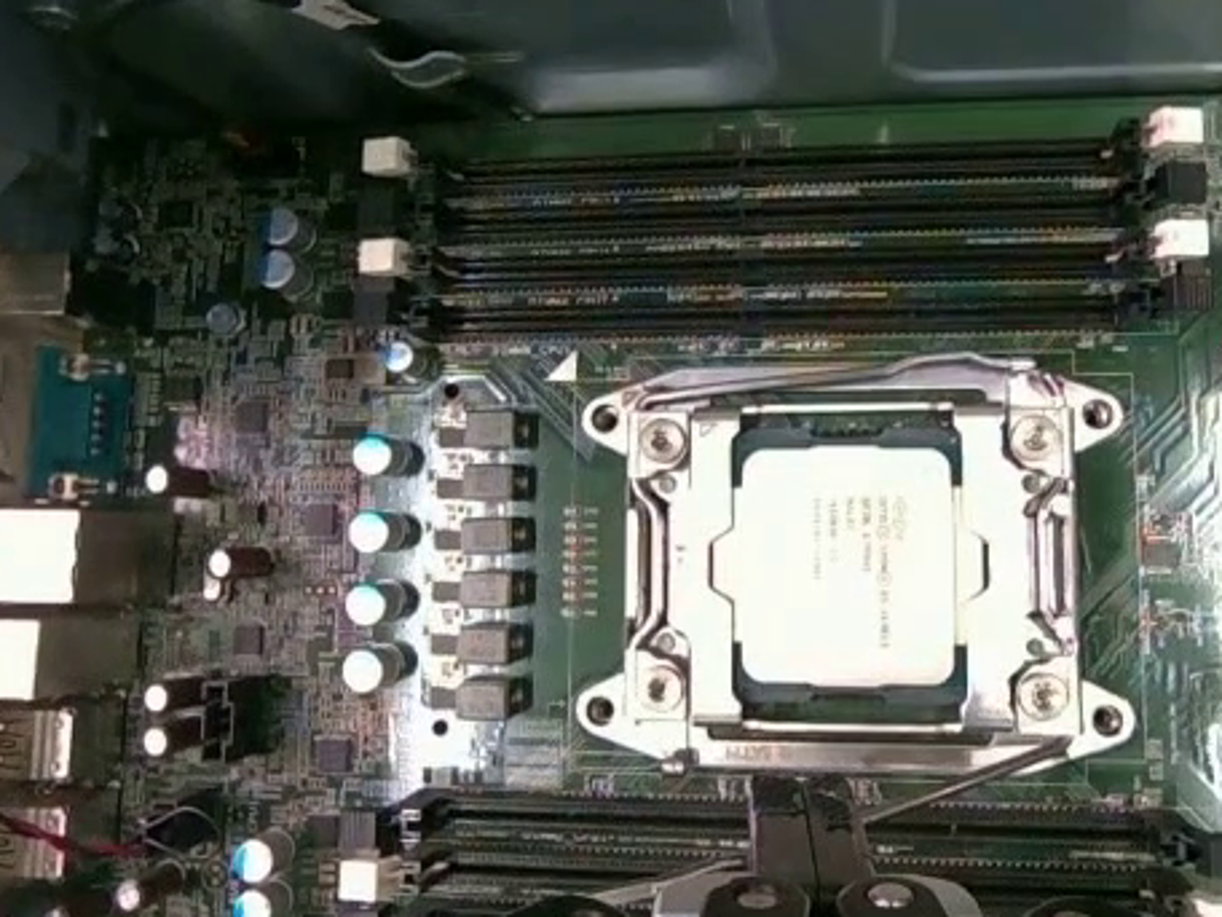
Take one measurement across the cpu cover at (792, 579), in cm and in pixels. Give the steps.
True size ≈ 8.4 cm
Edges: (623, 585), (1079, 569)
Size in pixels = sqrt((1079 - 623)^2 + (585 - 569)^2) = 456 px
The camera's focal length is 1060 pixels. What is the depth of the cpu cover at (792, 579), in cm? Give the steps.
Depth = focal length * true size / size in pixels = 1060 * 8.4 / 456 = 19.5 cm
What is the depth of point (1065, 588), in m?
0.192
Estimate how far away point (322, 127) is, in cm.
22.3
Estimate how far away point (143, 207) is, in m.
0.226
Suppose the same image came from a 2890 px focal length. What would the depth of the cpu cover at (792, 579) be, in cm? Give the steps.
Depth = focal length * true size / size in pixels = 2890 * 8.4 / 456 = 53.2 cm
